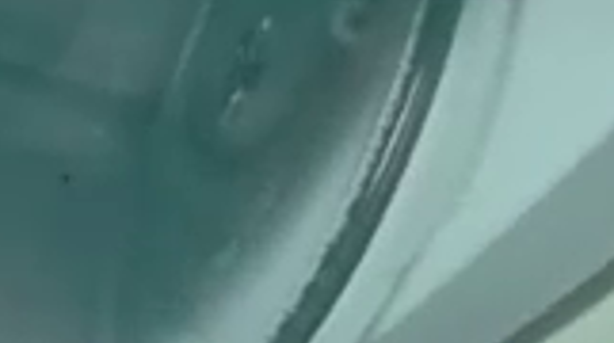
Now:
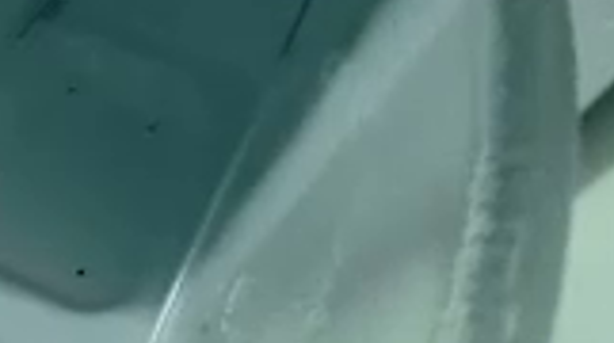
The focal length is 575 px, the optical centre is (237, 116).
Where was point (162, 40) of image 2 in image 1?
[60, 74]
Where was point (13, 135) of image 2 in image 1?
out of view
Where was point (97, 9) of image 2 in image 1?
out of view
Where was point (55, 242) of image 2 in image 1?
out of view
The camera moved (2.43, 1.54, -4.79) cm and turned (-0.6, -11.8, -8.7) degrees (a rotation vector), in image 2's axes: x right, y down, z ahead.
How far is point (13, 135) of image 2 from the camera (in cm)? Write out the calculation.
In image 1: out of view, so can't triangulate
Depth by eye ≈ 35.4 cm
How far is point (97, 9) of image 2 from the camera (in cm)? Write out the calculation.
In image 1: out of view, so can't triangulate
Depth by eye ≈ 42.2 cm
